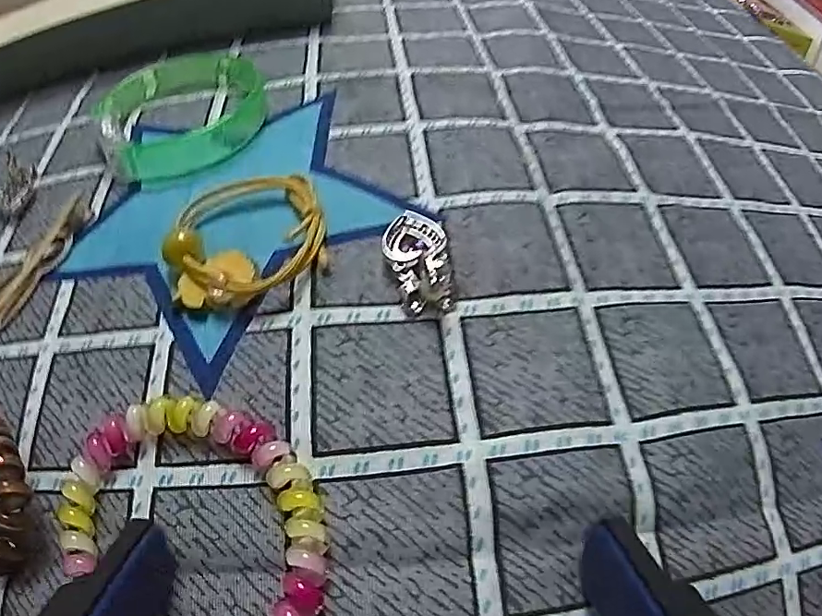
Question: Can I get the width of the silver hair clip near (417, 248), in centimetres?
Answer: approximately 1.8 centimetres

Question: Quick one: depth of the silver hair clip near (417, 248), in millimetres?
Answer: approximately 159 millimetres

